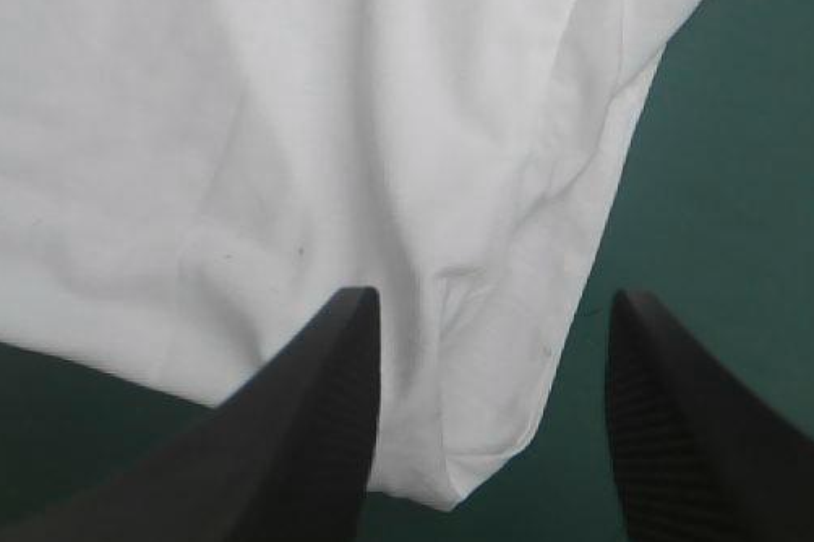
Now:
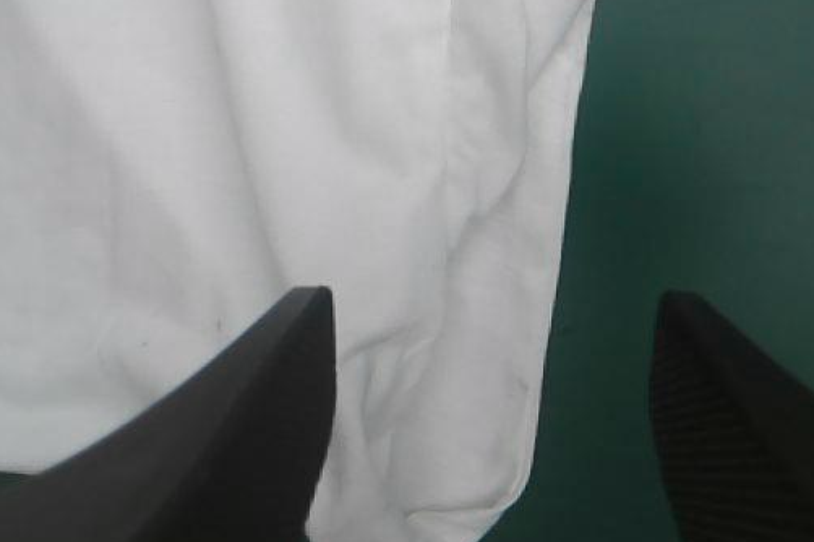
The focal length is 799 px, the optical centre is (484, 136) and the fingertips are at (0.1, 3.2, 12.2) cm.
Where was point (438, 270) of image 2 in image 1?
[507, 232]
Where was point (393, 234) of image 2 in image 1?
[483, 191]
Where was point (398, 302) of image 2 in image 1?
[476, 246]
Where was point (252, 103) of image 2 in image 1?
[388, 67]
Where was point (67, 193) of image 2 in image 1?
[189, 117]
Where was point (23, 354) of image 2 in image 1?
[103, 253]
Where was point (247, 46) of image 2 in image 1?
[394, 23]
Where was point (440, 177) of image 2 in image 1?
[527, 157]
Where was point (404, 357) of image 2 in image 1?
[469, 295]
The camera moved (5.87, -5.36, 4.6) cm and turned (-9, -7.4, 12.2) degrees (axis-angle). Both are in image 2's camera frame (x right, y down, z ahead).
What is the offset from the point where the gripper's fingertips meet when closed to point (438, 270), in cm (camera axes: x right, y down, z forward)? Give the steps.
Match in image 1: (507, 232)
Lens distortion: small
Without the rotation = (507, 232) rotated by (9, 7.4, -12.2) degrees = (617, 89)
Parallax in y = 89 − 270 = -181 px
Pixels from centre = 89 − 136 = -47 px
Depth = (focal length × move down − pixels from centre × move ahead) ÷ parallax = (799 × (-5.36) − (-47) × 4.6) ÷ (-181) = (-4282.64 − (-216.2)) ÷ (-181) = -4066.44 ÷ (-181) = 22.5 cm
Right of the camera = (x − centre x) × depth ÷ focal length = (438 − 484) × 22.5 ÷ 799 = -1.3 cm
Down from the camera = (y − centre y) × depth ÷ focal length = (270 − 136) × 22.5 ÷ 799 = 3.8 cm
Offset = (right, down, depth) − fingertips = (-1.3, 3.8, 22.5) − (0.1, 3.2, 12.2) = (-1.4, 0.6, 10.3) cm
Is that point where the fingertips would close? no
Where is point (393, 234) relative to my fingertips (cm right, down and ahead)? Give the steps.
Match in image 1: (483, 191)
Lens distortion: small
Without the rotation = (483, 191) rotated by (9, 7.4, -12.2) degrees = (585, 54)
Parallax in x = 585 − 393 = 192 px
Pixels from centre = 585 − 484 = 101 px
Depth = (focal length × move right − pixels from centre × move ahead) ÷ parallax = (799 × 5.87 − 101 × 4.6) ÷ 192 = (4690.13 − 464.6) ÷ 192 = 4225.53 ÷ 192 = 22.0 cm
Right of the camera = (x − centre x) × depth ÷ focal length = (393 − 484) × 22.0 ÷ 799 = -2.5 cm
Down from the camera = (y − centre y) × depth ÷ focal length = (234 − 136) × 22.0 ÷ 799 = 2.7 cm
Offset = (right, down, depth) − fingertips = (-2.5, 2.7, 22.0) − (0.1, 3.2, 12.2) = (-2.6, -0.5, 9.8) cm
Is that point where the fingertips would close? no
